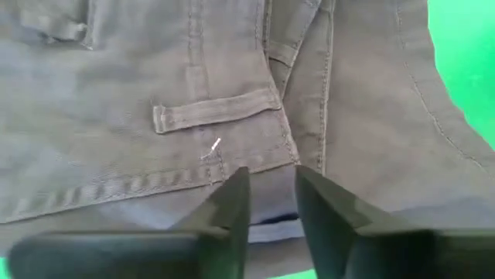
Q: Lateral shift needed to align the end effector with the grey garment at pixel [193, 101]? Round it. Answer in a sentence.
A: It comes to 4 cm to the left.
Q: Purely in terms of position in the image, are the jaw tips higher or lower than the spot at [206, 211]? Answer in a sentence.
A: In the image, the jaw tips appear higher than the spot at [206, 211].
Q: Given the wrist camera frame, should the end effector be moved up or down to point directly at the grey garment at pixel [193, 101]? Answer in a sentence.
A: I'd say up.
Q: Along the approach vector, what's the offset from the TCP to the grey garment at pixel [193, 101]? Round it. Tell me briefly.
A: 3 cm.
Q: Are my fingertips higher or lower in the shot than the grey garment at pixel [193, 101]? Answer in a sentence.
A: The fingertips are lower in the shot.
